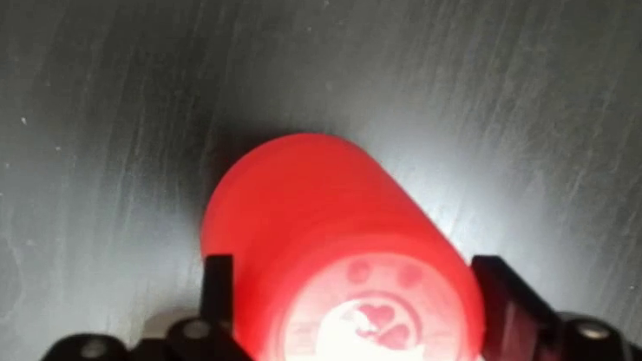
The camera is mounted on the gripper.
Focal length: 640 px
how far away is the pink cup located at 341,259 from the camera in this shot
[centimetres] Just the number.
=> 14.4
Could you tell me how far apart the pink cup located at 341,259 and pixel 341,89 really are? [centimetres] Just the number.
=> 9.2
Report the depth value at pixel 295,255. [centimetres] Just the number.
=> 14.6
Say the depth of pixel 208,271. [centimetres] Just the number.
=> 14.6
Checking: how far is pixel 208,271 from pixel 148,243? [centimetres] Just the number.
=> 7.8
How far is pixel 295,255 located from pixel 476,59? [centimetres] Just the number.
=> 11.9
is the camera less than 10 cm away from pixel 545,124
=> no
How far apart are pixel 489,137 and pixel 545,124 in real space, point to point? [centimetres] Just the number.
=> 2.1
